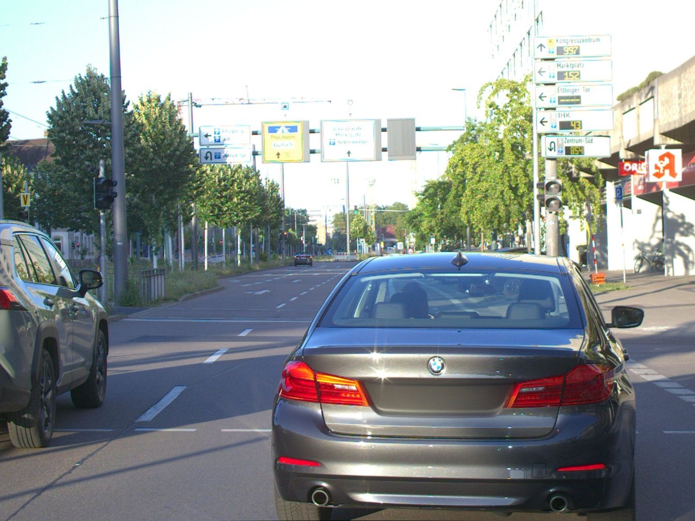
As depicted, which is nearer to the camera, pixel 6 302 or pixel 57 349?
pixel 6 302

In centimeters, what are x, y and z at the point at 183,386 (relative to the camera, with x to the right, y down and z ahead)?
(-172, 131, 1559)

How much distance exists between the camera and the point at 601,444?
21.6ft

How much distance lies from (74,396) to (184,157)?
4390 centimetres

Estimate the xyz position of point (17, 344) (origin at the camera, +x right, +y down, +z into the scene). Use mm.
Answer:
(-2224, 565, 10030)

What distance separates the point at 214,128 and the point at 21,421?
58.5m

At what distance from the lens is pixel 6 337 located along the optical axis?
32.5 feet

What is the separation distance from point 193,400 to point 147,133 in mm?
31968

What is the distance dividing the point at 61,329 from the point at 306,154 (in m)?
57.6

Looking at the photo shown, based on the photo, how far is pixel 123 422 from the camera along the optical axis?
41.6 ft

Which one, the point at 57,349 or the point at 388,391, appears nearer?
the point at 388,391

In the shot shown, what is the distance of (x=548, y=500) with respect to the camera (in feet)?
21.4

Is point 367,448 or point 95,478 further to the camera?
point 95,478

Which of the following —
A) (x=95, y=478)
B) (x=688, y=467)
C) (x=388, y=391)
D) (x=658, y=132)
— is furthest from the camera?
(x=658, y=132)

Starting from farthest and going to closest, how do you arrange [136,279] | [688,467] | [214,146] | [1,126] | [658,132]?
1. [214,146]
2. [658,132]
3. [136,279]
4. [1,126]
5. [688,467]

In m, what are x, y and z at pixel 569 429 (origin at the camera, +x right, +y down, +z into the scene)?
(0.98, 0.74, 6.61)

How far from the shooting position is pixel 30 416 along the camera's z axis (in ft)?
33.8

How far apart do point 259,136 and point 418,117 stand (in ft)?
24.0

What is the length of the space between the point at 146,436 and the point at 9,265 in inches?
83.9

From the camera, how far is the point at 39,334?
10.3 meters

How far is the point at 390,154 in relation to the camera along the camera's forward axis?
67706 mm

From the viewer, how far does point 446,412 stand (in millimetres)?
6793

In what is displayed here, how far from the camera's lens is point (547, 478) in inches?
257
